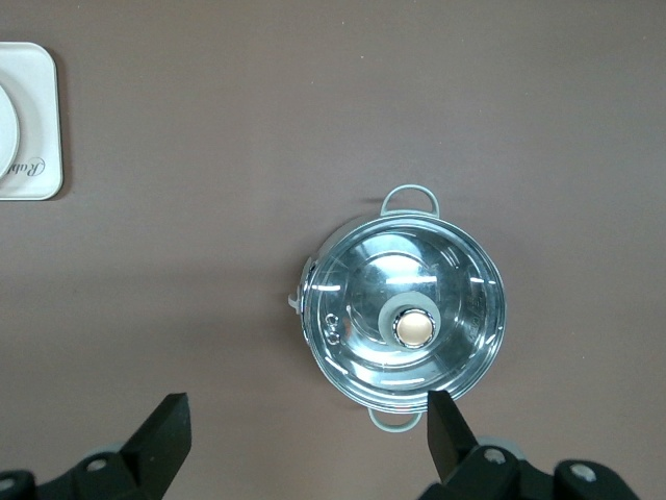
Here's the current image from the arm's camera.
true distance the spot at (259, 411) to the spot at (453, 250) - 15.0 inches
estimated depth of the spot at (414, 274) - 23.2 inches
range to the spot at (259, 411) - 24.5 inches
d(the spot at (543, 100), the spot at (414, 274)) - 12.6 inches
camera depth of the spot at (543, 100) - 23.3 inches
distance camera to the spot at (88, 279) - 23.7 inches
